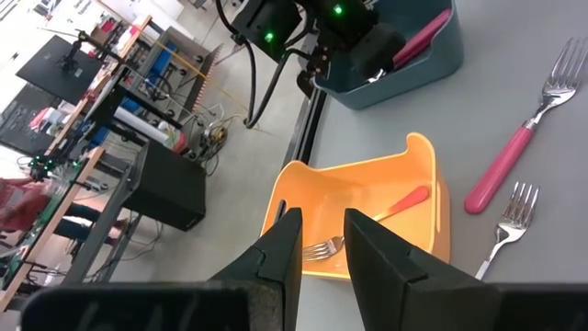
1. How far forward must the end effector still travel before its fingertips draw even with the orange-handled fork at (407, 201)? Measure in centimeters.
21 cm
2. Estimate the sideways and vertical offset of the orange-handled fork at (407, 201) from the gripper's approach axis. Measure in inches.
Right 5 in / down 4 in
